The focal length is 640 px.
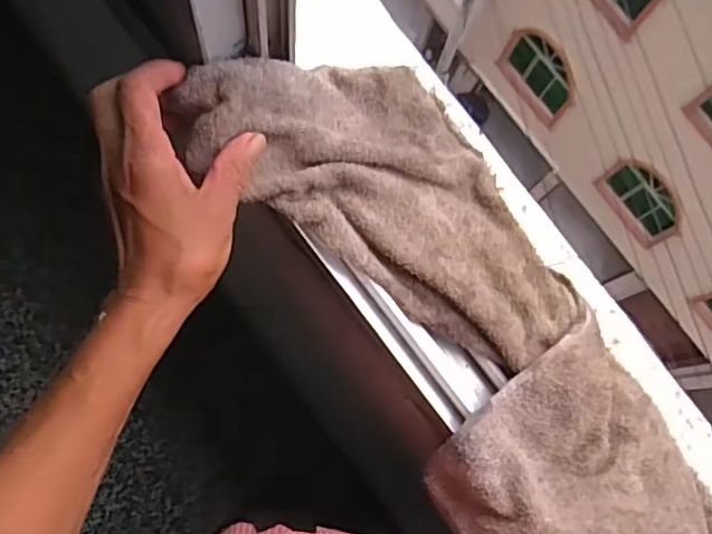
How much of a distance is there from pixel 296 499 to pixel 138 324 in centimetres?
95.4

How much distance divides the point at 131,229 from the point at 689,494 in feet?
1.314

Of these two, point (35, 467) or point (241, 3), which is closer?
point (35, 467)

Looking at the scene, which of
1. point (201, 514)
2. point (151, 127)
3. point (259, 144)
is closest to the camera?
point (151, 127)

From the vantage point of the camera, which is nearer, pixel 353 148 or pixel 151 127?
pixel 151 127

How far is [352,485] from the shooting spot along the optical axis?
119.5cm

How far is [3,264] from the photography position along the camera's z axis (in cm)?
124.5

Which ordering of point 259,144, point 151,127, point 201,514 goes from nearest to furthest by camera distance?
1. point 151,127
2. point 259,144
3. point 201,514

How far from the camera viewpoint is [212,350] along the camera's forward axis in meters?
1.221

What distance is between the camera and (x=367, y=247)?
0.432 meters

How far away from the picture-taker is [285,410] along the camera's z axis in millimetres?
1229

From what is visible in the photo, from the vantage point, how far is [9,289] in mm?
1231

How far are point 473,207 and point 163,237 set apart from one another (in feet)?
0.757

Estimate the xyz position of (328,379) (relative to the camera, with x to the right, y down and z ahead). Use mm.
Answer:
(-54, 223, 1227)

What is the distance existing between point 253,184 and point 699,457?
0.372 meters

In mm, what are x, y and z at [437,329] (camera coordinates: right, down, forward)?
(55, 44, 432)

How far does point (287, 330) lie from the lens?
1223 mm

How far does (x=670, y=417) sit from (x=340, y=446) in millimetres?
818

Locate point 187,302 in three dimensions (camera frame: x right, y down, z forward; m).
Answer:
(-0.096, 0.022, 0.367)

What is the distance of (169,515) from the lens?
1.182m

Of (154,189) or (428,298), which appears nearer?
(154,189)

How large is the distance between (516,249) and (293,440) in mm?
871

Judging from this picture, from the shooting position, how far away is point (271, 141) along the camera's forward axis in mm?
420
